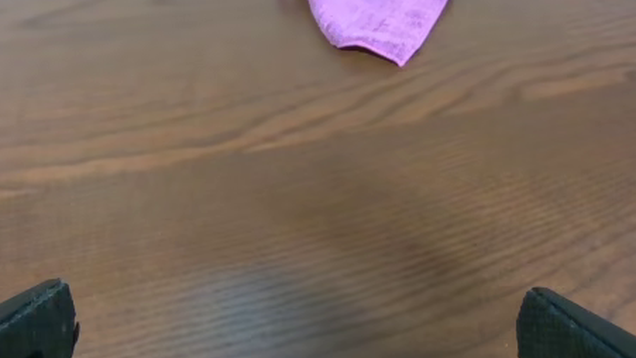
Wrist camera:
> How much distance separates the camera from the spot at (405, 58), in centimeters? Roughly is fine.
40
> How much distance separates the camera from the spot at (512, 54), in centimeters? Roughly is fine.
41
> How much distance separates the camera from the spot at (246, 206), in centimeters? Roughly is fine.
29
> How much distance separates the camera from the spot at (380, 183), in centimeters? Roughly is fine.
31
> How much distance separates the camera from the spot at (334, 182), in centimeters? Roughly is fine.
31
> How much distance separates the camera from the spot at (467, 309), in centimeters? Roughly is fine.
25
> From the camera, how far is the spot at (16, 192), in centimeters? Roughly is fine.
30
